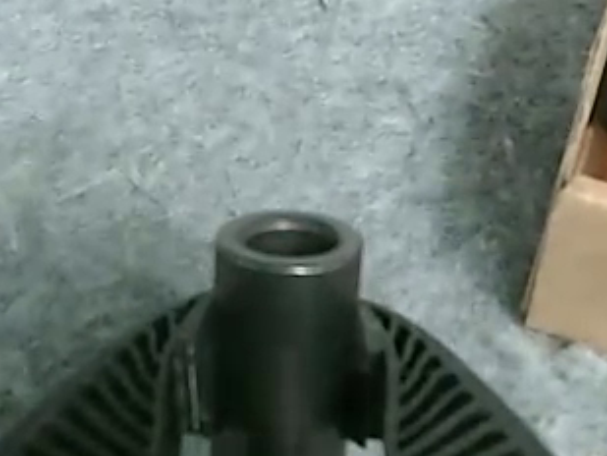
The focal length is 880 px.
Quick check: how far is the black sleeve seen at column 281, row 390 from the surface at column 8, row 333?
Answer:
4.1 in
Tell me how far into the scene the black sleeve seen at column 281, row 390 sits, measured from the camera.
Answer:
4.6 in
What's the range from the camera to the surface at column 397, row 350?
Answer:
4.7 in
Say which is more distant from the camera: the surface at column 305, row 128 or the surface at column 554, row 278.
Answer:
The surface at column 305, row 128
